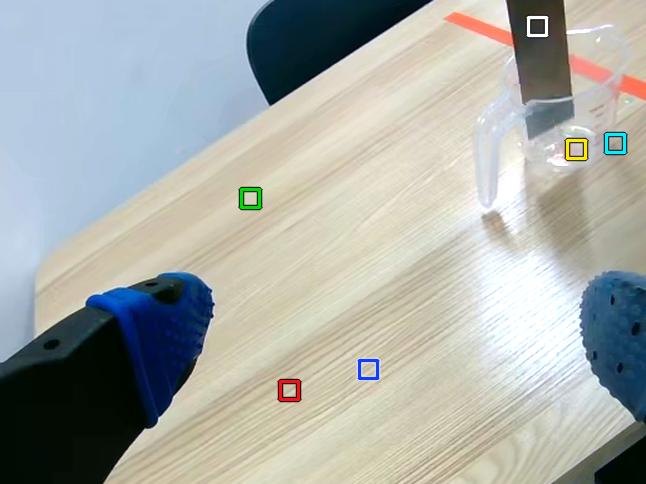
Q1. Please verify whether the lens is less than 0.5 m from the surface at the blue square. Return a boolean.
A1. True

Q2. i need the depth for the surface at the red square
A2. 0.386 m.

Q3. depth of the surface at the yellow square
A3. 0.392 m.

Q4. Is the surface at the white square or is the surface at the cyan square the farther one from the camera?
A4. The surface at the cyan square.

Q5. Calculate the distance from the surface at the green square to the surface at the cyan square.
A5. 0.379 m.

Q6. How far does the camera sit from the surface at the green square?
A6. 0.585 m.

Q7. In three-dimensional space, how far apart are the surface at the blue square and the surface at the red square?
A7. 0.067 m.

